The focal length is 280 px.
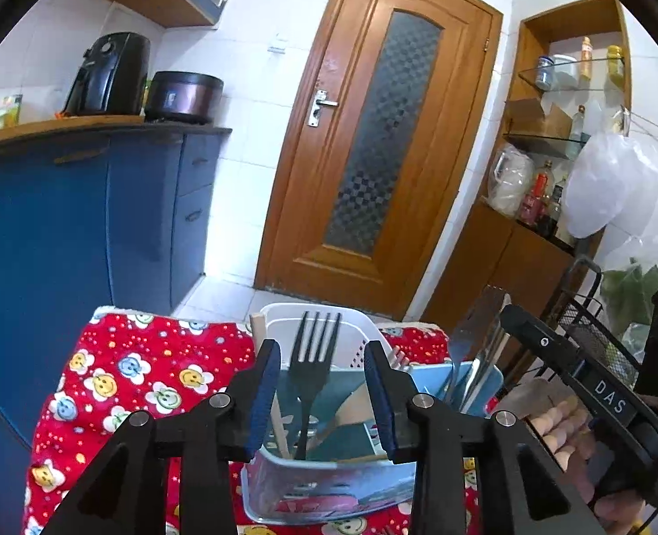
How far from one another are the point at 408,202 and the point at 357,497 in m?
1.312

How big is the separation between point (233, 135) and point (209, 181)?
24.2cm

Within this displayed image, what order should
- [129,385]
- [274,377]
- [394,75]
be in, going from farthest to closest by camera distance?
[394,75]
[129,385]
[274,377]

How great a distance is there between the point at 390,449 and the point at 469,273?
1.171 m

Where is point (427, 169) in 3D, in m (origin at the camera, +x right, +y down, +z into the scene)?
(0.473, -0.471, 1.228)

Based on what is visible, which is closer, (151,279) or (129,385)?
(129,385)

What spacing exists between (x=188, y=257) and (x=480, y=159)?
4.805ft

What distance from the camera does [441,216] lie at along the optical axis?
1326 mm

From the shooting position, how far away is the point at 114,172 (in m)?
0.476

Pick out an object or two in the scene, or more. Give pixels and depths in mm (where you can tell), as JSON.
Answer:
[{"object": "blue utensil holder", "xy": [330, 485], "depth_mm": 110}, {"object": "black wire rack", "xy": [601, 327]}, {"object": "dark fork", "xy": [311, 377]}, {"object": "wooden door", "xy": [375, 169], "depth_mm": 1241}, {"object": "red smiley-flower cloth", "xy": [127, 382], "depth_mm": 219}, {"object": "white basket", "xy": [285, 323], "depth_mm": 290}]

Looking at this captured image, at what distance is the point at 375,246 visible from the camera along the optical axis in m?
1.406

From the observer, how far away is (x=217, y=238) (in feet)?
4.418

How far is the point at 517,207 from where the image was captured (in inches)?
37.06

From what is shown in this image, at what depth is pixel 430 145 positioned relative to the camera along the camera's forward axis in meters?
1.179

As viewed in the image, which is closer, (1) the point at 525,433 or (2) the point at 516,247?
(1) the point at 525,433

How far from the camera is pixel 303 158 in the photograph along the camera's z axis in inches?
47.25

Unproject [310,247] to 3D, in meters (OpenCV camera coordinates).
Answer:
(-0.090, -0.098, 1.393)

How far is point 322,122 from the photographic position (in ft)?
3.712
